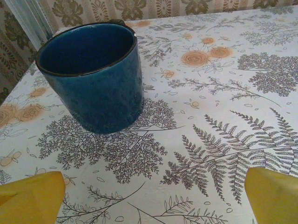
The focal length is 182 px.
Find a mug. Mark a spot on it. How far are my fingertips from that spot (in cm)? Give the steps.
Where the fingertips would meet: at (154, 179), depth ≈ 9.4 cm
Mug: at (91, 77), depth ≈ 13.7 cm
Forward = object depth - fingertip depth = 13.7 - 9.4 = 4.3 cm
Right of the fingertips ≈ -4.7 cm
Down from the fingertips ≈ -6.1 cm
Distance = √(forward² + right² + down²) = √(4.3² + (-4.7)² + (-6.1)²) = 8.8 cm
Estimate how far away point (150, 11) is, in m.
0.397
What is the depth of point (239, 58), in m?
0.264
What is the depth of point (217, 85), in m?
0.233
